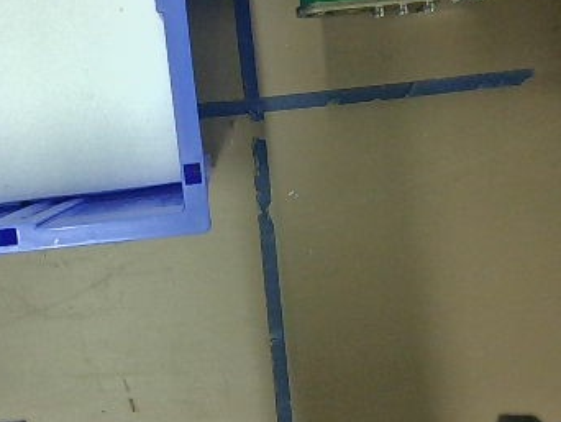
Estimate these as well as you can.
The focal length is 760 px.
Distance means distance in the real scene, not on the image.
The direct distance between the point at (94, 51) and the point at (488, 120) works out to 10.3 inches.
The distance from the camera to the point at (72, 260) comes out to 20.1 inches.
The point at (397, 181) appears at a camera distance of 20.3 inches.
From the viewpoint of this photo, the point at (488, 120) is 20.3 inches away.
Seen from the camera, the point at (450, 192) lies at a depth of 20.4 inches.
